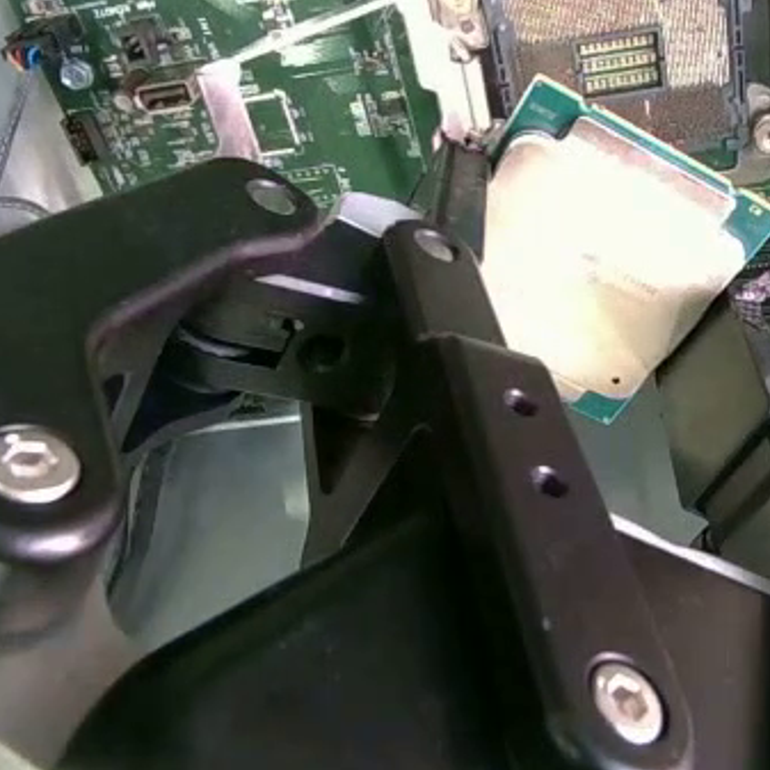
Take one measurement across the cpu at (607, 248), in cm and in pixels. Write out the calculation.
Actual size ≈ 4.5 cm
Endpoints: (493, 149), (694, 323)
Apparent size = √((694 - 493)² + (323 - 149)²) = 266 px
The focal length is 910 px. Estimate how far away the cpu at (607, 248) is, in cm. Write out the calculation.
Depth = focal length · actual size / apparent size = 910 · 4.5 / 266 = 15.4 cm
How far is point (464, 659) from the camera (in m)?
0.066
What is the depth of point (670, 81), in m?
0.219
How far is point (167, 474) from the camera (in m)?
0.270
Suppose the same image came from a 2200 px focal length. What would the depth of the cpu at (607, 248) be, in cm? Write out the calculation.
Depth = focal length · actual size / apparent size = 2200 · 4.5 / 266 = 37.2 cm
